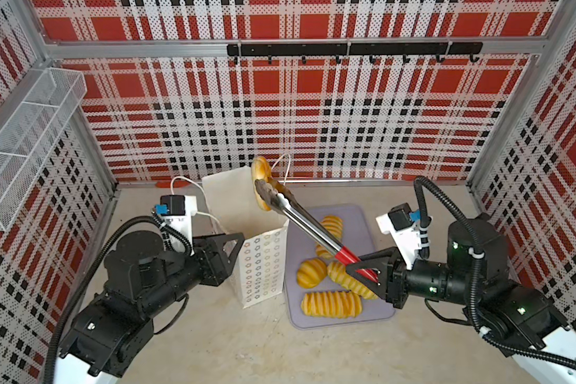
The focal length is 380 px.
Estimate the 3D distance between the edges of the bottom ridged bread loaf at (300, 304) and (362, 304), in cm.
14.9
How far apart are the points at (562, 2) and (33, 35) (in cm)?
118.2
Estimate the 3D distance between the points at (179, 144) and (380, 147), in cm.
62.2
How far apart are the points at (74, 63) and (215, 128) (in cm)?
38.4
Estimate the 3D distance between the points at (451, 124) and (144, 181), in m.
0.97
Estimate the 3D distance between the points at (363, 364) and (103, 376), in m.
0.60
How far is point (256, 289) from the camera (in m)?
0.93
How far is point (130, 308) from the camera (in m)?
0.49
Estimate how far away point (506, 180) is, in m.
1.11
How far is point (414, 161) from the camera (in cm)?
123.0
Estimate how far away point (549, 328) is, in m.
0.46
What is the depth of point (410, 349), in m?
0.90
